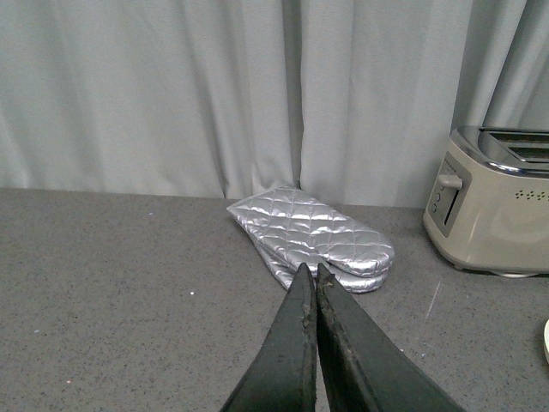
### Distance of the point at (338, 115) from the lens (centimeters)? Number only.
58

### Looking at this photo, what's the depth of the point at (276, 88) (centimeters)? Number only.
57

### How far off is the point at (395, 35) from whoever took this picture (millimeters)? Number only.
519

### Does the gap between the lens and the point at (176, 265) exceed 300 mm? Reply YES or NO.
YES

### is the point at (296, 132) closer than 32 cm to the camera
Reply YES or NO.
NO

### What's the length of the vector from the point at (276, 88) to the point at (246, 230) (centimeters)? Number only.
24

